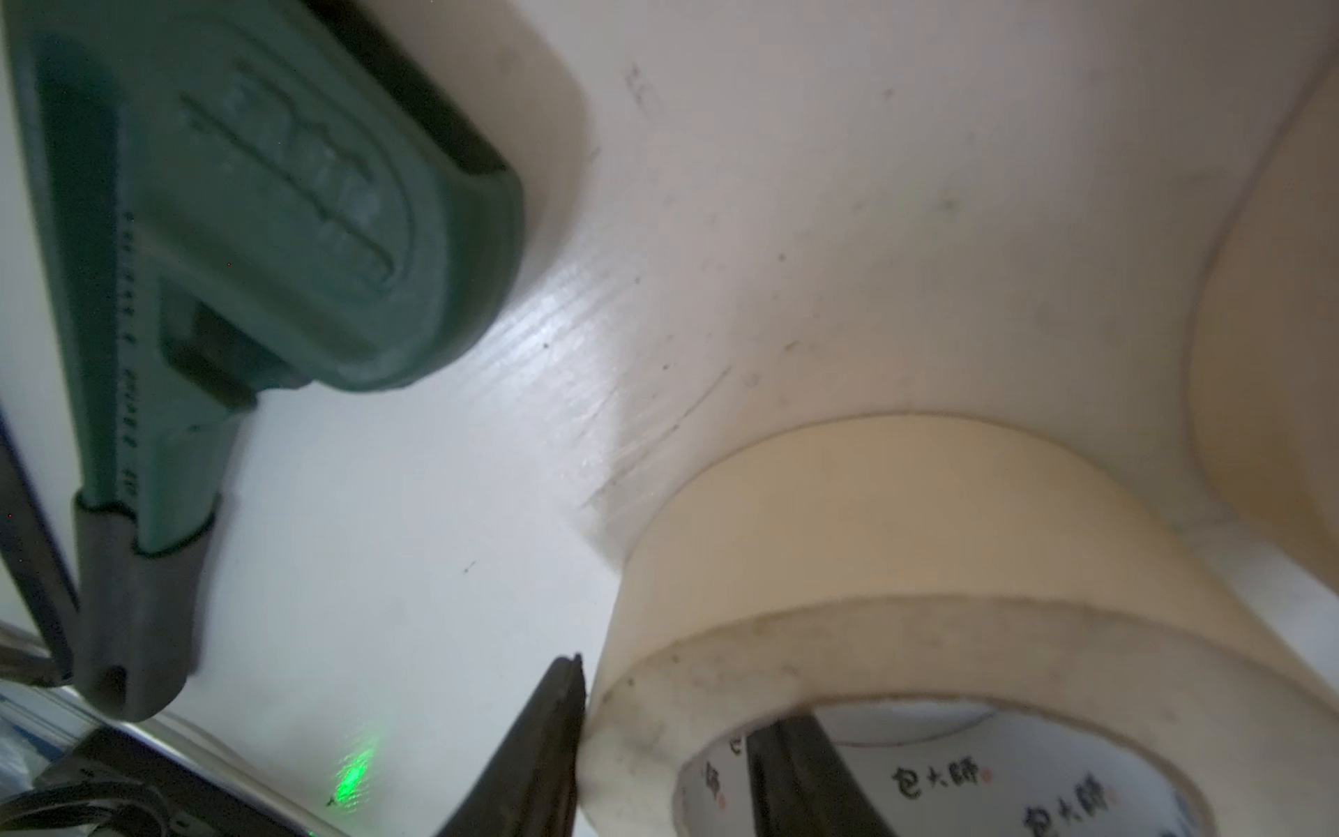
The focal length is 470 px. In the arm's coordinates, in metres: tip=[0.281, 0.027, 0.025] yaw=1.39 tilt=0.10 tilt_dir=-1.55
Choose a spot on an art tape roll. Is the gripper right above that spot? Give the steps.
Art tape roll: pixel (913, 577)
Going straight down, the gripper lands at: (667, 680)
Gap right in the picture: about 0.030 m
Gap up in the picture: about 0.049 m
Picture right, in the arm's axes = (cos(yaw), sin(yaw)) = (cos(1.39), sin(1.39)) = (0.180, 0.984)
Picture up, in the arm's axes = (-sin(yaw), cos(yaw)) = (-0.984, 0.180)
Move = gap right * picture right + gap up * picture up = 0.030 * (0.180, 0.984) + 0.049 * (-0.984, 0.180) = (-0.043, 0.038) m
Target = tip + move = (0.281, 0.027) + (-0.043, 0.038) = (0.238, 0.065) m
Distance to move = sqrt((-0.043)^2 + 0.038^2) = 0.057 m
Lined up (within 0.02 m)? 0.057 >= 0.02, so no
